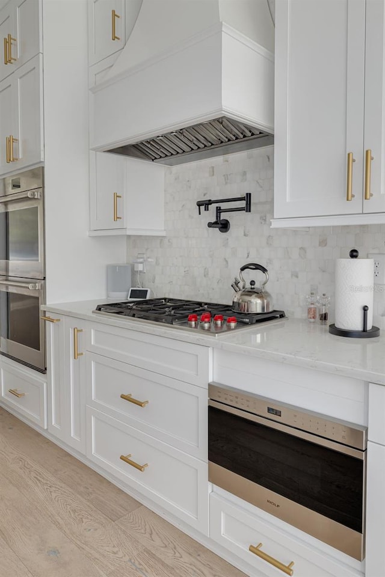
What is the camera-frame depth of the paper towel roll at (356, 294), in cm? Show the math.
Edge pixels: (355, 258), (354, 331)
Physical span parallel to the image plane ≈ 28.5 cm
Span in pixels = √((355 - 354)² + (331 - 258)²) = 73 px
Focal length ≈ 440 px
Depth = focal length × physical span / span in pixels = 440 × 28.5 / 73 = 171.8 cm
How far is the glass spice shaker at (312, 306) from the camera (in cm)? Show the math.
Edge pixels: (312, 291), (312, 322)
Physical span parallel to the image plane ≈ 14.3 cm
Span in pixels = 322 - 291 = 31 px
Depth = focal length × physical span / span in pixels = 440 × 14.3 / 31 = 203.0 cm
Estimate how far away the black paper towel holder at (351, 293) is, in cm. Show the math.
Edge pixels: (354, 249), (354, 338)
Physical span parallel to the image plane ≈ 34.4 cm
Span in pixels = 338 - 249 = 89 px
Depth = focal length × physical span / span in pixels = 440 × 34.4 / 89 = 170.1 cm
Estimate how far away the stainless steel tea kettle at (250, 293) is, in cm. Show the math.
Edge pixels: (252, 262), (252, 314)
Physical span parallel to the image plane ≈ 24.6 cm
Span in pixels = 314 - 262 = 52 px
Depth = focal length × physical span / span in pixels = 440 × 24.6 / 52 = 208.2 cm
